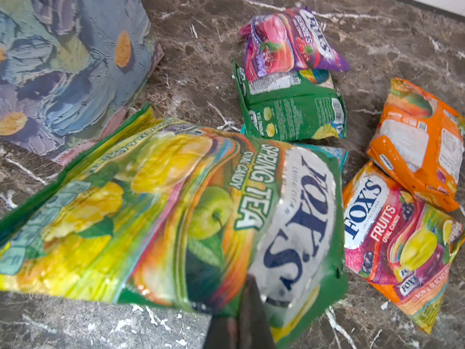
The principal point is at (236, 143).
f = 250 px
Give three numbers, x, y, z, in mm: the position of the pink-purple packet marked BERRIES relative to the camera, with axes x right, y down, z forward.
Answer:
(70, -134, 359)
